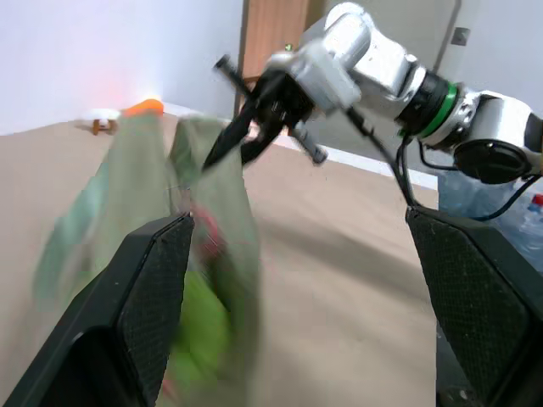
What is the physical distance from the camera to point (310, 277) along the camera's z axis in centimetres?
37.6

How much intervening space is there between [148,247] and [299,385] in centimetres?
23.5

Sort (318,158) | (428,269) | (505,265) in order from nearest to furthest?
(505,265), (428,269), (318,158)

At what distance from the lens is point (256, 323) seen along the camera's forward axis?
0.309 m

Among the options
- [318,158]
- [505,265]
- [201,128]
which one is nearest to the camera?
[505,265]

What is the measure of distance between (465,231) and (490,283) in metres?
0.014

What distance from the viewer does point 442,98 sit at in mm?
302

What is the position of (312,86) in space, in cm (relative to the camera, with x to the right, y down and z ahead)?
(2.7, -8.4, 24.0)

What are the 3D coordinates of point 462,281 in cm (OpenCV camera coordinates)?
(4.2, 1.7, 7.4)

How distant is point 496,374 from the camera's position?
64mm

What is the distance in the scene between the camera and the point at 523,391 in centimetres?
6.1

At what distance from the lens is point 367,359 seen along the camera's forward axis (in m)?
0.290

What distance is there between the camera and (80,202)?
0.235m

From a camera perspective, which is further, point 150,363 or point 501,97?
point 501,97

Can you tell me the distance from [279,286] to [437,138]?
21.9 centimetres

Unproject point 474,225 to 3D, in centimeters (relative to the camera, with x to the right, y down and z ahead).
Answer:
(4.6, 0.5, 7.7)

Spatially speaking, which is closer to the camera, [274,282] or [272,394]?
[272,394]

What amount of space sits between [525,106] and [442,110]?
0.263 ft

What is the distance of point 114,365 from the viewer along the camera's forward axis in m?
0.060

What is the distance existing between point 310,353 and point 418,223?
22.9 centimetres

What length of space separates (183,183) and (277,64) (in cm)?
11.5

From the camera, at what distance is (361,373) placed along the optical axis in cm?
27.6

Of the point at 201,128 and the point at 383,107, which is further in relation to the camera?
the point at 383,107
